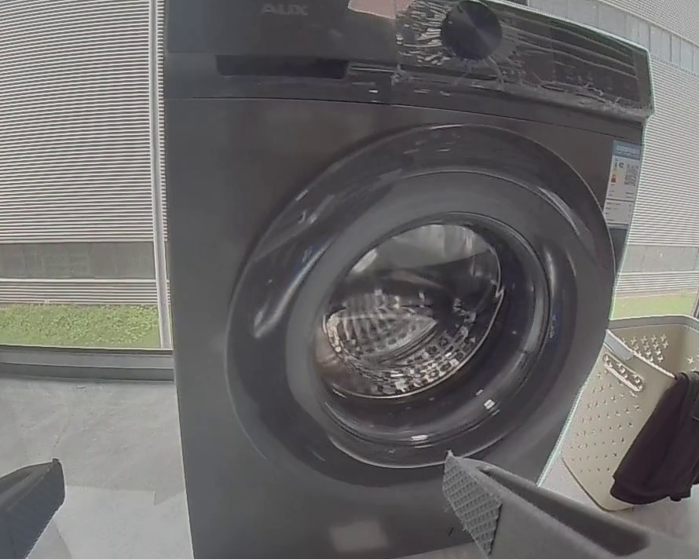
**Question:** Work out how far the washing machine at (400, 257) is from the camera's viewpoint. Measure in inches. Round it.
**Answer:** Approximately 19in

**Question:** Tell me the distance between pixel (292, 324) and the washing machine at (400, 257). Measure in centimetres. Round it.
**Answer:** Approximately 16cm

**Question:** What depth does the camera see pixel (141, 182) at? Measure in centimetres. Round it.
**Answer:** Approximately 90cm

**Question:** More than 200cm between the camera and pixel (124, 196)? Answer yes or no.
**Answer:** No

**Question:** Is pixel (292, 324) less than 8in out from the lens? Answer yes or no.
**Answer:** No

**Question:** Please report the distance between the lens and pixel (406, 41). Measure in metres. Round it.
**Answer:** Approximately 0.35m

